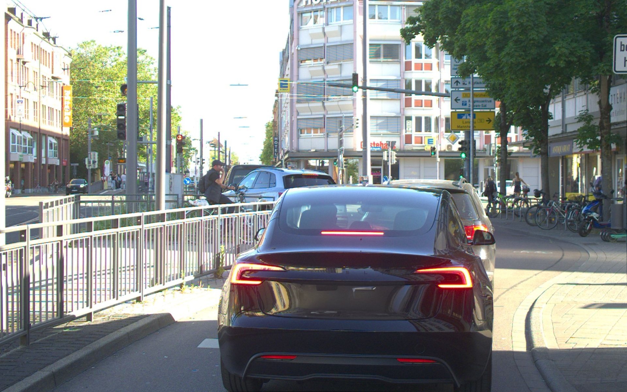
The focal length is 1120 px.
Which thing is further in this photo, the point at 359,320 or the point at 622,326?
the point at 622,326

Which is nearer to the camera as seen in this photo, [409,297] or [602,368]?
[409,297]

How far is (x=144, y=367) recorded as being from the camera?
29.0 ft

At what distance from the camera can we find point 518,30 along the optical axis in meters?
27.9

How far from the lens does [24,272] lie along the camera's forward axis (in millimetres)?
8672

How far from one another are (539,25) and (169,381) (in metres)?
20.9

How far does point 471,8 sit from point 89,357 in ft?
92.4

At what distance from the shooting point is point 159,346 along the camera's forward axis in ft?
32.3

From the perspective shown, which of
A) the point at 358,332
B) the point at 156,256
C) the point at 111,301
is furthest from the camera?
the point at 156,256

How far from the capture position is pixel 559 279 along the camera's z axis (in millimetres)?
16411

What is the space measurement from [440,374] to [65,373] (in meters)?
2.78

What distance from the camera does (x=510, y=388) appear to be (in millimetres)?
8228

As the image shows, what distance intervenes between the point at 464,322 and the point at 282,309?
1.11m

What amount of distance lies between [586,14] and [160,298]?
61.6 ft

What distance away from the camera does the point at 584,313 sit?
12.3m

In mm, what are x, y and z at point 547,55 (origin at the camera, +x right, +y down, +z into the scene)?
(5872, -3382, 27844)

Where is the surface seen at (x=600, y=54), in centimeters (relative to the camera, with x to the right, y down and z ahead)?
(710, -337, 2753)

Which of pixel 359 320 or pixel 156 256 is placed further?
pixel 156 256

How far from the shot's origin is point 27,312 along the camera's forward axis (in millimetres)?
8793

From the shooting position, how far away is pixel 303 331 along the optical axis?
6923 millimetres

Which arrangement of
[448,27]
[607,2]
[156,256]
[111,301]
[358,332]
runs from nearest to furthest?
1. [358,332]
2. [111,301]
3. [156,256]
4. [607,2]
5. [448,27]

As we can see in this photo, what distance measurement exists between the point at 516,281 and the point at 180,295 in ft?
17.8

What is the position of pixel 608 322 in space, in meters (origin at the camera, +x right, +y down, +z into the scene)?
(3.11, 1.35, 11.71)
